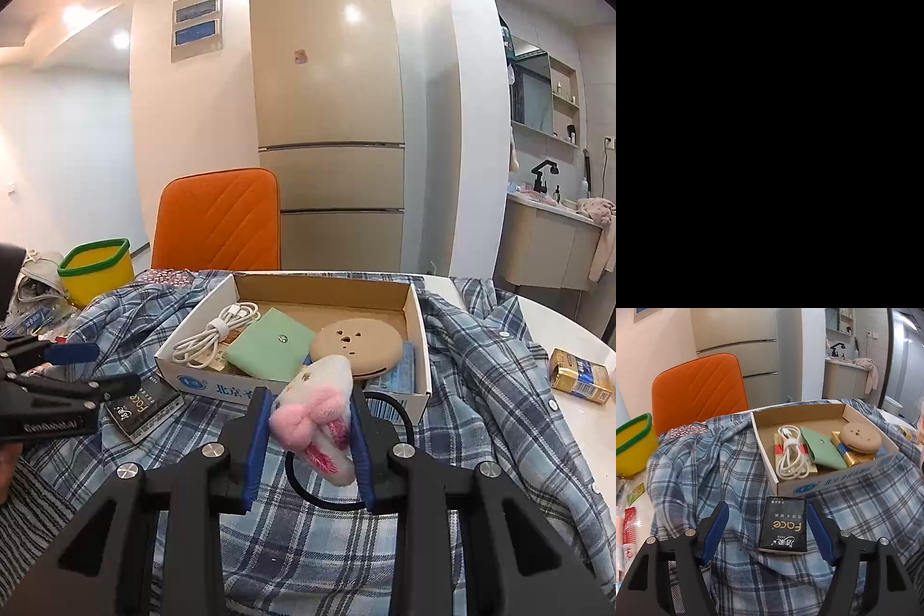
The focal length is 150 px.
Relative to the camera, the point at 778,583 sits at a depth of 0.108m.
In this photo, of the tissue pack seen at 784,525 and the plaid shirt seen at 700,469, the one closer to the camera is the tissue pack.
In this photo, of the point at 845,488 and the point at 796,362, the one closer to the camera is the point at 845,488.
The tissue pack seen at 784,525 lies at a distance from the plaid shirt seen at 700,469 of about 0.142m.
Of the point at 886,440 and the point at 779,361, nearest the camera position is the point at 886,440.
